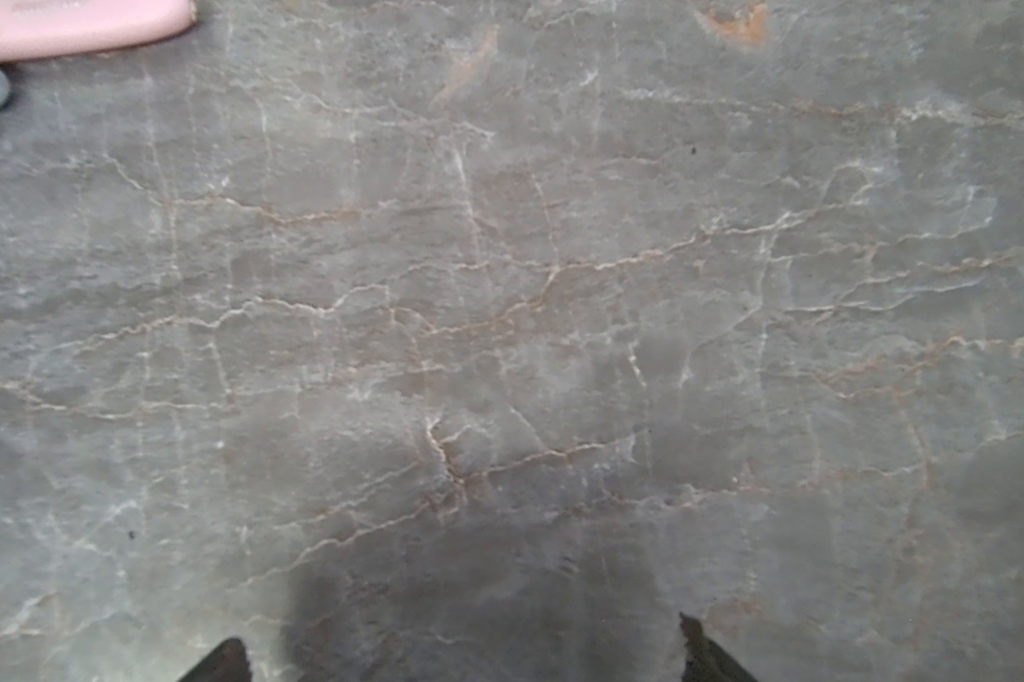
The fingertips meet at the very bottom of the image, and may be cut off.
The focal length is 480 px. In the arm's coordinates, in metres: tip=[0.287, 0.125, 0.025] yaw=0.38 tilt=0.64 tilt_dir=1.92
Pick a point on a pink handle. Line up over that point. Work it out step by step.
Pink handle: pixel (63, 21)
Going straight down, the gripper lands at: (464, 648)
Offset right in the image: about -0.102 m
Offset up in the image: about 0.140 m
Image right, in the arm's axes = (cos(yaw), sin(yaw)) = (cos(0.38), sin(0.38)) = (0.929, 0.371)
Image up, in the arm's axes = (-sin(yaw), cos(yaw)) = (-0.371, 0.929)
Move = offset right * image right + offset up * image up = -0.102 * (0.929, 0.371) + 0.140 * (-0.371, 0.929) = (-0.147, 0.092) m
Target = tip + move = (0.287, 0.125) + (-0.147, 0.092) = (0.140, 0.217) m
Length of the move = sqrt((-0.147)^2 + 0.092^2) = 0.173 m
Lined up already (within 0.02 m)? 0.173 >= 0.02, so no
